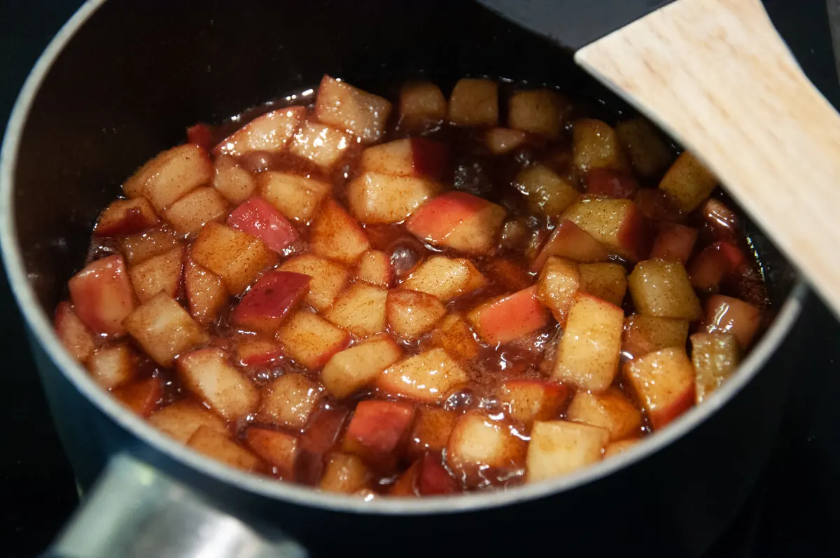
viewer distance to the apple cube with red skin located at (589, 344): 28.9 cm.
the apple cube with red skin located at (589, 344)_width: 1.4 cm.
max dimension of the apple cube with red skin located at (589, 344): 2.1 cm.
